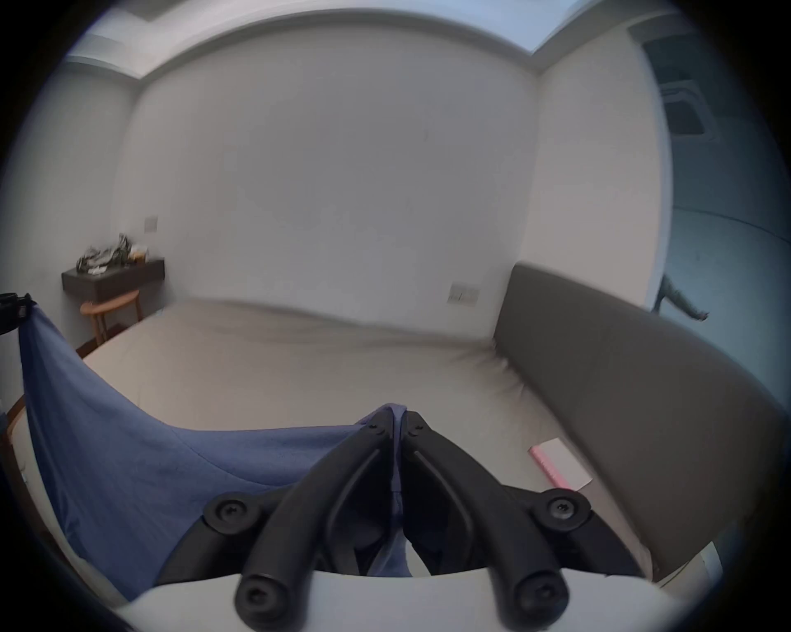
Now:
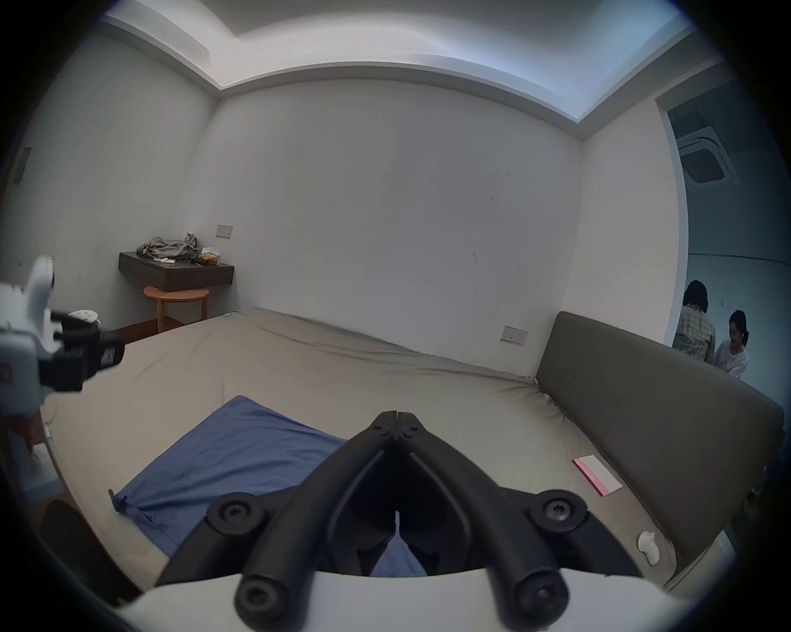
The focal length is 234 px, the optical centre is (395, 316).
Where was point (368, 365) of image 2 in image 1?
[292, 346]
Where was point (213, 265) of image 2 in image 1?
[142, 263]
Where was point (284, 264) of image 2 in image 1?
[208, 247]
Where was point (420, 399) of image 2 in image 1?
[344, 383]
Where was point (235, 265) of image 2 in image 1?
[164, 257]
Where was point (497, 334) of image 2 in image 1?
[445, 294]
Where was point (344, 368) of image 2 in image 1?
[264, 355]
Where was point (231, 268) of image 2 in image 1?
[161, 261]
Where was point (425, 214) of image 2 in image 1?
[349, 167]
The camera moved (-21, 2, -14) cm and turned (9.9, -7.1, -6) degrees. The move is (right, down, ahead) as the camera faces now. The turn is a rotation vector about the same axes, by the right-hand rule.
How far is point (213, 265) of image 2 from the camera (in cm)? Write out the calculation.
Same point in image 1: (142, 263)
Lens distortion: too large to triangulate
Depth by eye: about 128.2 cm
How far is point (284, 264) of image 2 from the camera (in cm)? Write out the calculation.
Same point in image 1: (208, 247)
Lens distortion: too large to triangulate
Depth by eye: about 142.4 cm
